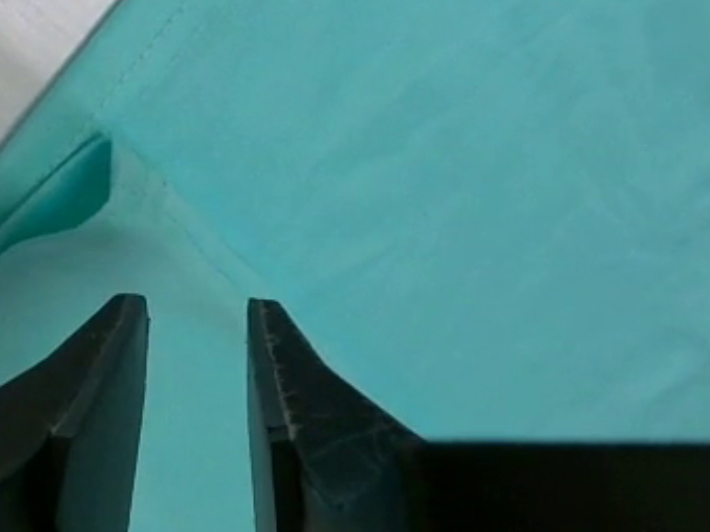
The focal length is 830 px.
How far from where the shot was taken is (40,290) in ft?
0.59

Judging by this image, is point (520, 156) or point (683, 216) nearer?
point (520, 156)

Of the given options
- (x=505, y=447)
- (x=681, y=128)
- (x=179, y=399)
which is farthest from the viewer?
(x=681, y=128)

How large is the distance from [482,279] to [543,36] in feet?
0.27

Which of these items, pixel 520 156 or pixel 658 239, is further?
pixel 658 239

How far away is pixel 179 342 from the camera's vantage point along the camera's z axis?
0.21 metres

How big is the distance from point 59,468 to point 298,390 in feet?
0.10

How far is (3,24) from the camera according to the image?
0.15 meters

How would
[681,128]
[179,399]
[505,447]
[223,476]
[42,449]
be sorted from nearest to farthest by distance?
1. [505,447]
2. [42,449]
3. [179,399]
4. [223,476]
5. [681,128]

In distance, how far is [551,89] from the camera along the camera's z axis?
0.828 feet

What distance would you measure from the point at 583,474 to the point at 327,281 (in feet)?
0.66

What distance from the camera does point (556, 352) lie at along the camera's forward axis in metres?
0.33

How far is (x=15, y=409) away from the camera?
8.7 cm

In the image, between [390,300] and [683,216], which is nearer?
[390,300]

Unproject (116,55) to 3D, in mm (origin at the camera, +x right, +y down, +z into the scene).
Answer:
(-49, -43, 163)

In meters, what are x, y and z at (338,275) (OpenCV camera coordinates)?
(-0.005, 0.003, 0.237)

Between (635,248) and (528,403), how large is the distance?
7.2cm

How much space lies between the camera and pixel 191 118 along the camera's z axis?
18.2 cm

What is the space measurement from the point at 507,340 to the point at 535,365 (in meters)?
0.03

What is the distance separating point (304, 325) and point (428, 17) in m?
0.09

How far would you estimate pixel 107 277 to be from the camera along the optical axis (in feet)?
0.62

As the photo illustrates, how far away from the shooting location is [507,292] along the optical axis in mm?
292

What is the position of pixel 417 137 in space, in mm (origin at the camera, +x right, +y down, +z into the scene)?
(17, -35, 229)
